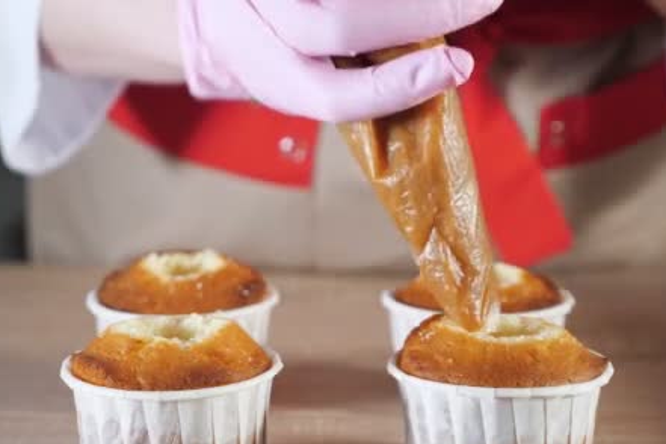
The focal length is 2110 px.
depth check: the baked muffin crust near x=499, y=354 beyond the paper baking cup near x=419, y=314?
No
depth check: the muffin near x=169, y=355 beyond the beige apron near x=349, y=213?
No
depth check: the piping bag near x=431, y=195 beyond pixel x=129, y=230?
No
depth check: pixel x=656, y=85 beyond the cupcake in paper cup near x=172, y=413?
Yes
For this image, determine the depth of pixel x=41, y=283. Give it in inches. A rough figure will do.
37
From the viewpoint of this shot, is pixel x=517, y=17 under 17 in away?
No
